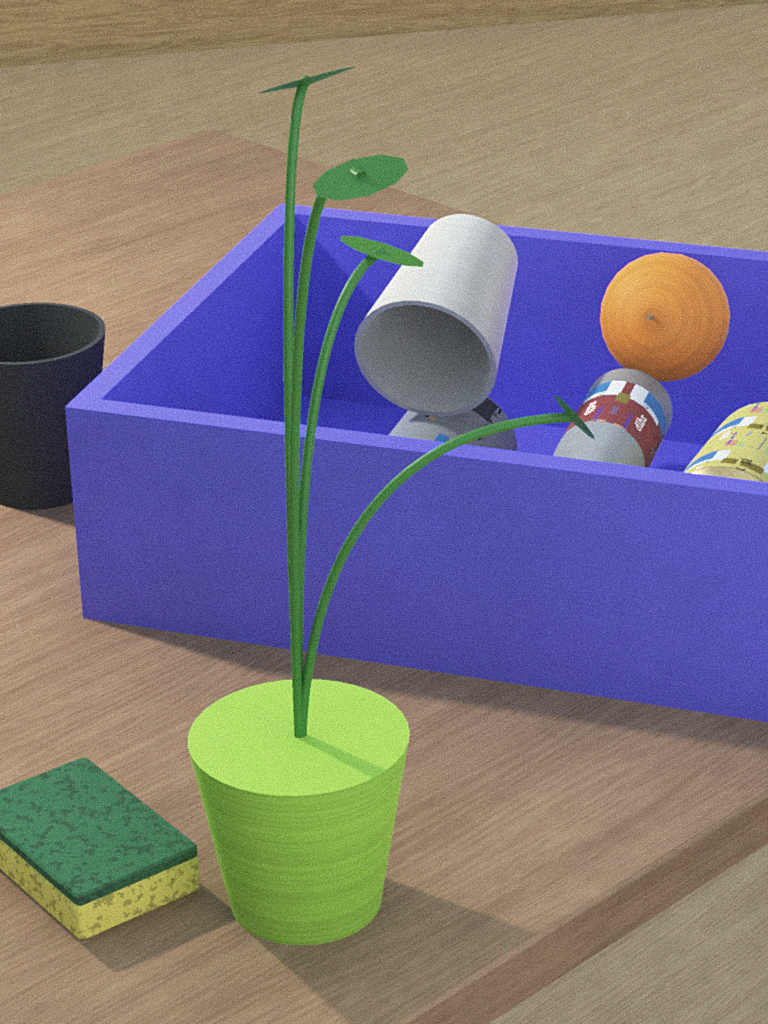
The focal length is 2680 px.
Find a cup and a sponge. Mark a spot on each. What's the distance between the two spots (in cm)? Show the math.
Cup: at (432, 341), depth ≈ 146.5 cm
Sponge: at (91, 849), depth ≈ 115.4 cm
Difference in the image plane ≈ 28.3 cm
Depth difference = 146.5 − 115.4 = 31.1 cm
Total distance = √(difference in the image plane² + depth difference²) = √(28.3² + 31.1²) = 42.0 cm
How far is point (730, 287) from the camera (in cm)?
150.1
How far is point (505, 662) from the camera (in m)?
1.315
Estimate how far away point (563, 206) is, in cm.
390.3
